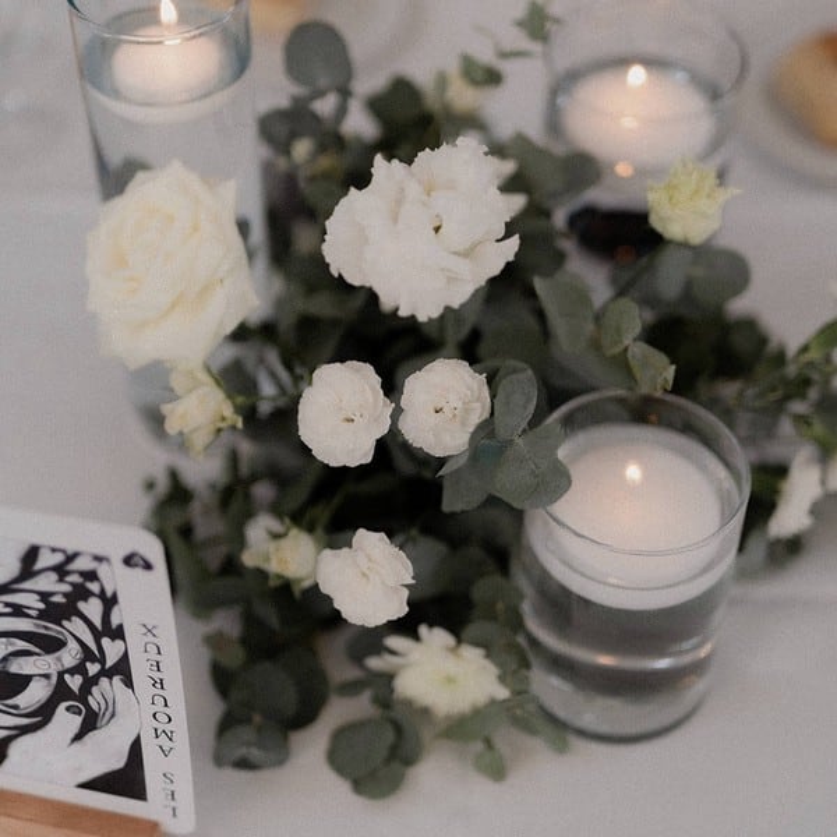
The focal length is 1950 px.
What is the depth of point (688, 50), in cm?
101.8
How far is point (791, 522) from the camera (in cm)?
82.8
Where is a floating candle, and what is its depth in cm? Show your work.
Location: (638, 518)
Edges: (534, 546), (733, 490)
Span in pixels = sqrt((733 - 534)^2 + (546 - 490)^2) = 207 px
Real span ≈ 8.3 cm
Distance from the camera = focal length * real span / span in pixels = 1950 * 8.3 / 207 = 78.2 cm
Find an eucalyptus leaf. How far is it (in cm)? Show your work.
Location: (550, 170)
Edges: (504, 151), (587, 187)
Span in pixels = sqrt((587 - 504)^2 + (187 - 151)^2) = 90 px
Real span ≈ 4.1 cm
Distance from the camera = focal length * real span / span in pixels = 1950 * 4.1 / 90 = 88.8 cm
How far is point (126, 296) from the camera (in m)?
0.73
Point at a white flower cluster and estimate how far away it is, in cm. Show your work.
Location: (424, 229)
Edges: (335, 275), (511, 172)
Span in pixels = sqrt((511 - 335)^2 + (275 - 172)^2) = 204 px
Real span ≈ 7.3 cm
Distance from the camera = focal length * real span / span in pixels = 1950 * 7.3 / 204 = 69.8 cm
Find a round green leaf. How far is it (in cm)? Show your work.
Location: (304, 684)
Edges: (299, 646), (308, 723)
Span in pixels = sqrt((308 - 299)^2 + (723 - 646)^2) = 78 px
Real span ≈ 3.3 cm
Distance from the camera = focal length * real span / span in pixels = 1950 * 3.3 / 78 = 82.5 cm
